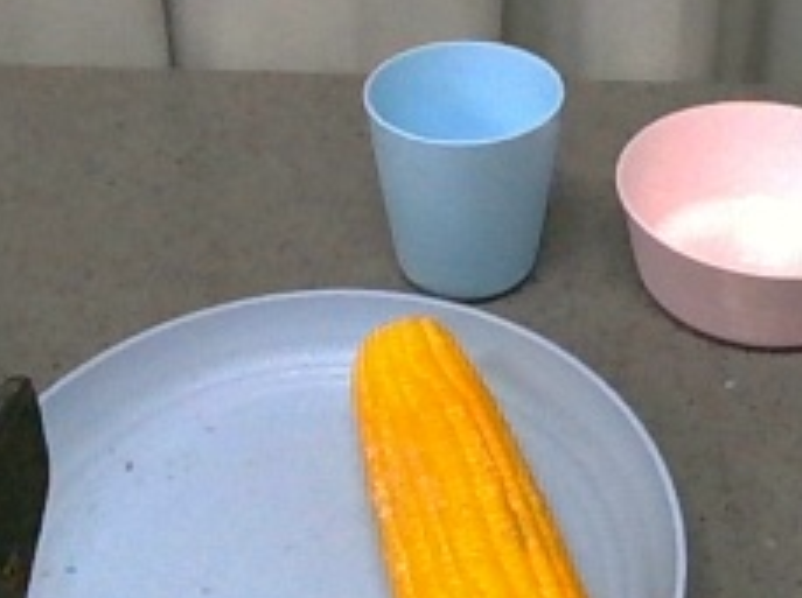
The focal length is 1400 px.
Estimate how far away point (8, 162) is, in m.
0.649
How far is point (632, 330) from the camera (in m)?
0.543
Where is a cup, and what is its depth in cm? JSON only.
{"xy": [467, 162], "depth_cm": 51.3}
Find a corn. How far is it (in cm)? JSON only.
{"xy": [478, 536], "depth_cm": 38.9}
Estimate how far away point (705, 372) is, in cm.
52.0
